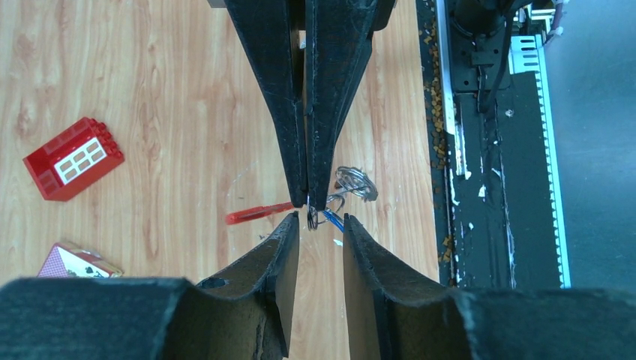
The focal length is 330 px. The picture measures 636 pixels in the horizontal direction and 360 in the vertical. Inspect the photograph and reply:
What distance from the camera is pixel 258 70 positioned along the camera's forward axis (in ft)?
0.32

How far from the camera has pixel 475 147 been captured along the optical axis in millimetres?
404

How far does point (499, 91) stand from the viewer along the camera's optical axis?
407 mm

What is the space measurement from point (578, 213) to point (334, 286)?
0.30 metres

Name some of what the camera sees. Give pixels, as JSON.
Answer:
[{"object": "blue key", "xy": [334, 220]}, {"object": "small metal ring", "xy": [312, 220]}]

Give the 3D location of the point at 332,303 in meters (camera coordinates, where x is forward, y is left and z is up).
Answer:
(0.393, -0.011, -0.146)

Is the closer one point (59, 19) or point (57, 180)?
point (57, 180)

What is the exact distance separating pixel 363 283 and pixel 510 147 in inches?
15.41

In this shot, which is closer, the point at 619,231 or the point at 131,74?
the point at 619,231

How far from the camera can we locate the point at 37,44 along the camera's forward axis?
46.6 centimetres

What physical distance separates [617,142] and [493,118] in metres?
0.15

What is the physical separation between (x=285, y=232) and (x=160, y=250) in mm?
365

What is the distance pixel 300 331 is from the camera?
15.41 inches

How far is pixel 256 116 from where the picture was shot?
0.43 meters

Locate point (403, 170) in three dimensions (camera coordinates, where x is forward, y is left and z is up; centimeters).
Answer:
(40.7, -10.0, 1.6)

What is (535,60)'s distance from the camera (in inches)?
16.19

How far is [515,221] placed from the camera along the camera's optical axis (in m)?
0.39
